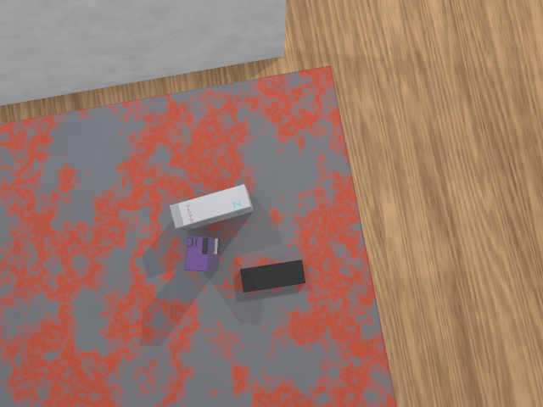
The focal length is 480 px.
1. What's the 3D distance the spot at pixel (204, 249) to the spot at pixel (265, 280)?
approx. 10.3 cm
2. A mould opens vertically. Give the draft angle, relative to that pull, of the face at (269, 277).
approx. 90 degrees
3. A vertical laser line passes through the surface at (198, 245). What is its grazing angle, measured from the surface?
approx. 90 degrees
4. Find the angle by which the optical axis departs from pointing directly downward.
approx. 5 degrees
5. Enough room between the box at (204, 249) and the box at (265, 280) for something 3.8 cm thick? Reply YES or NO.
NO
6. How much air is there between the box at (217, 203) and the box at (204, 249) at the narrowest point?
approx. 1.3 cm
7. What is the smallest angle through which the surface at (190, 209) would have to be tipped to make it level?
approx. 0 degrees
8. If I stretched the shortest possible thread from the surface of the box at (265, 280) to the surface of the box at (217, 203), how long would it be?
approx. 6.0 cm
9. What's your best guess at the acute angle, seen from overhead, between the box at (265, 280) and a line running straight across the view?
approx. 9 degrees
